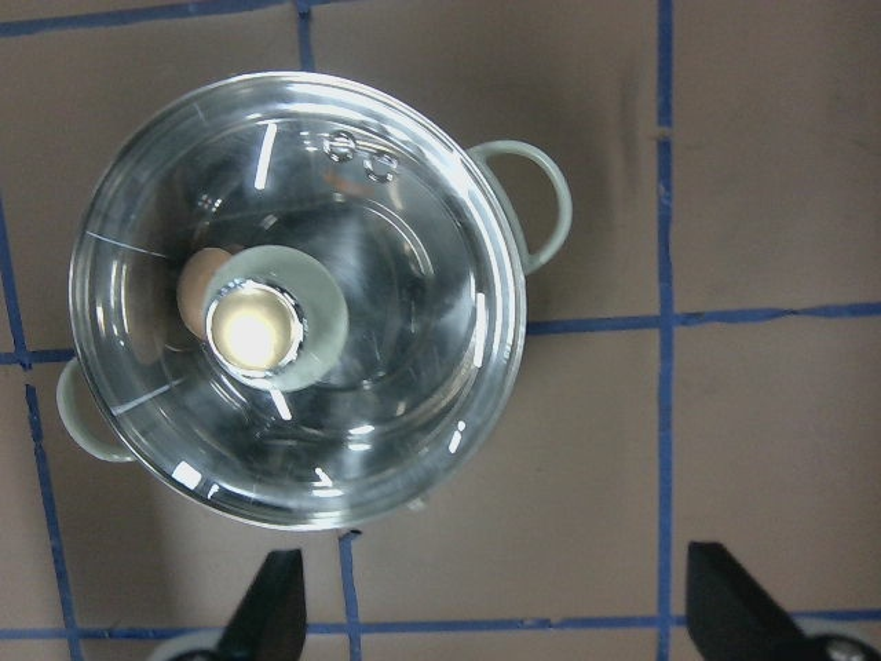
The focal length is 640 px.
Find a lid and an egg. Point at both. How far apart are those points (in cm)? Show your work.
Lid: at (413, 247), depth: about 39.1 cm
Egg: at (193, 284), depth: about 38.7 cm
Difference in the image plane: about 13.5 cm
Depth difference = 39.1 - 38.7 = 0.4 cm
Total distance = sqrt(difference in the image plane^2 + depth difference^2) = sqrt(13.5^2 + 0.4^2) = 13.5 cm
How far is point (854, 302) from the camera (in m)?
0.445
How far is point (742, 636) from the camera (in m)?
0.117
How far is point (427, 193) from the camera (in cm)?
34.3
